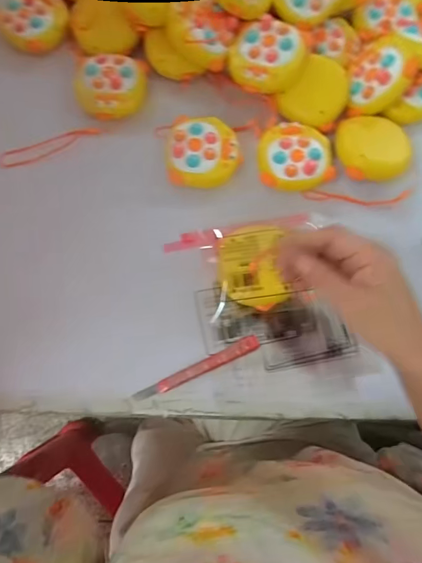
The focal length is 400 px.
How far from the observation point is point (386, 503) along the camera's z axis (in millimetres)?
252

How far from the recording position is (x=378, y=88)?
45.4cm

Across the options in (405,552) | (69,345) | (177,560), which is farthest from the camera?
(69,345)

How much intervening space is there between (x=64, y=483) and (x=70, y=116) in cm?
92.9

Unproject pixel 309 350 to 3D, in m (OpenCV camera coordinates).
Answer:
(0.105, 0.074, 0.423)

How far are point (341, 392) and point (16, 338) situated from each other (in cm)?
39.6

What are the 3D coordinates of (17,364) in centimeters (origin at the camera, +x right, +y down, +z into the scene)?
(-24.5, 10.5, 50.1)

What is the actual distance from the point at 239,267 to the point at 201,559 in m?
0.245

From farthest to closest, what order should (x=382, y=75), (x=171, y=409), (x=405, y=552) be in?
(x=382, y=75), (x=171, y=409), (x=405, y=552)

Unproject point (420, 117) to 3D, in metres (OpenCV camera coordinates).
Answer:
(0.256, -0.200, 0.484)

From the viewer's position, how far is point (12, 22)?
494 millimetres

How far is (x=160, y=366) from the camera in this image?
591 mm

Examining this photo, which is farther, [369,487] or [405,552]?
[369,487]

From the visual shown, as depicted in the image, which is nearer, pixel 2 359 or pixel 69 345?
pixel 2 359

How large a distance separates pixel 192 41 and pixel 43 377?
452 millimetres

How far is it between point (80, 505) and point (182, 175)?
35.9 cm

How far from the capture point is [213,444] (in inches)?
19.55

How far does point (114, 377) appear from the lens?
1.878 ft

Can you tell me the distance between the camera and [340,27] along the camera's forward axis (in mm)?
510

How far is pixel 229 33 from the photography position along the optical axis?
18.38 inches

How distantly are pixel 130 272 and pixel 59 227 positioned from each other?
11.6cm

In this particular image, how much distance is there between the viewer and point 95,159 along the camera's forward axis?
1.720 feet

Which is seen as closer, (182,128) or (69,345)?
(182,128)
